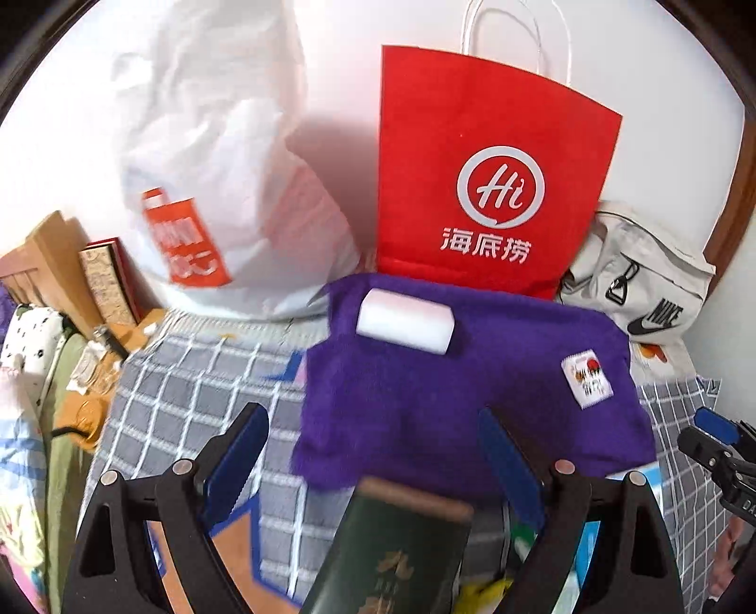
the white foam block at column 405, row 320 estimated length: 3.2 inches
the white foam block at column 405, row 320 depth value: 9.6 inches
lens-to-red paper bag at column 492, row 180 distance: 8.6 inches
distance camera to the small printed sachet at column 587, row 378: 10.4 inches
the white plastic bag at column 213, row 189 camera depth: 6.3 inches
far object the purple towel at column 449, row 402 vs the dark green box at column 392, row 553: the purple towel
